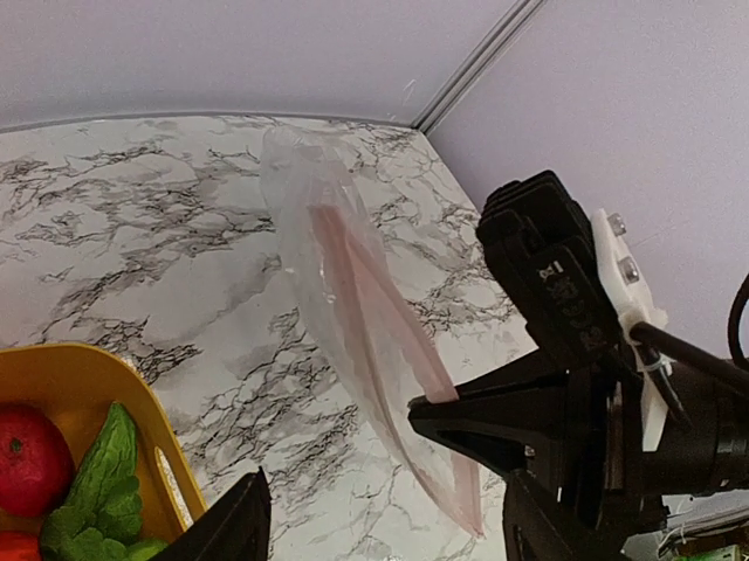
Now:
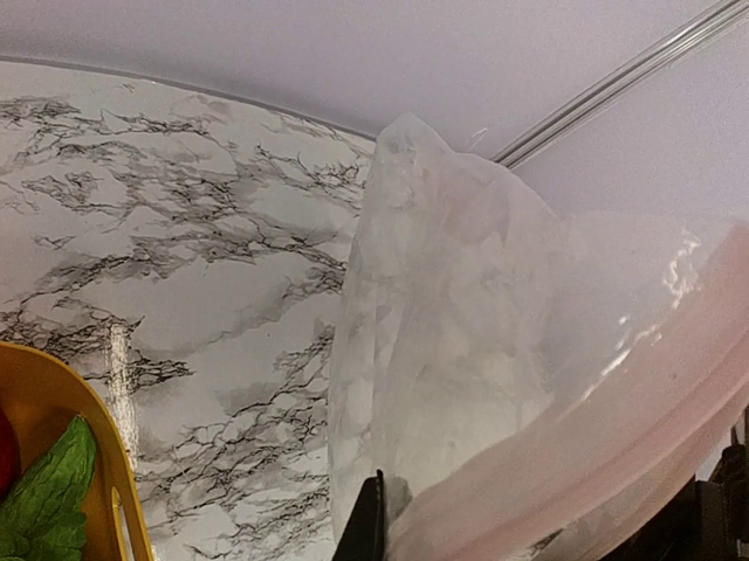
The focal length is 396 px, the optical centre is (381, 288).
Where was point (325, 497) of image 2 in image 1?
[342, 433]
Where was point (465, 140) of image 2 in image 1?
[397, 96]
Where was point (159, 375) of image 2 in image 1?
[173, 360]
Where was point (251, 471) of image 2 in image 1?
[270, 423]
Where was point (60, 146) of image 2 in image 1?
[39, 197]
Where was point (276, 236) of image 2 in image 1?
[244, 221]
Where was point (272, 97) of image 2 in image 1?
[210, 104]
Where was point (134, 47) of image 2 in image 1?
[77, 95]
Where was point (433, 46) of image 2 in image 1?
[342, 19]
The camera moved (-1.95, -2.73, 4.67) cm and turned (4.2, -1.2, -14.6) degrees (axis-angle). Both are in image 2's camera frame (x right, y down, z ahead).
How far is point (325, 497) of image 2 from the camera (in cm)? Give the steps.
Match in image 1: (342, 433)
Lens distortion: too large to triangulate
Estimated depth ≈ 30.2 cm
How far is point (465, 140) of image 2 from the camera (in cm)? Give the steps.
Match in image 1: (397, 96)
Lens distortion: too large to triangulate
Estimated depth ≈ 66.1 cm
